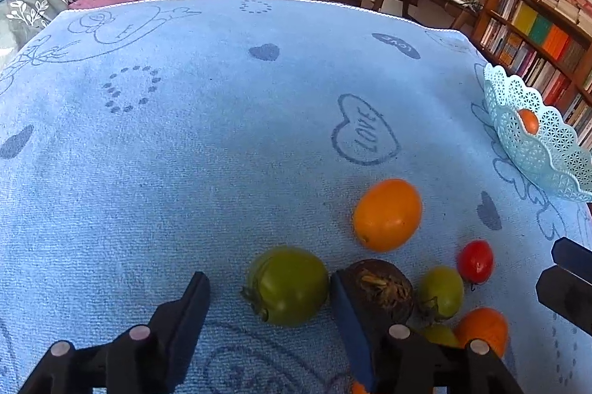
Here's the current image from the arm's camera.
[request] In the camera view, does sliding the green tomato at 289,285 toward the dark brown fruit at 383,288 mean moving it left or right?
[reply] right
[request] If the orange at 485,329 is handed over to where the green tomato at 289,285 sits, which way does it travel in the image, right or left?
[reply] left
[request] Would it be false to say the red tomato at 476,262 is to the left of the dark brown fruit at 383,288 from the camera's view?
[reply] yes
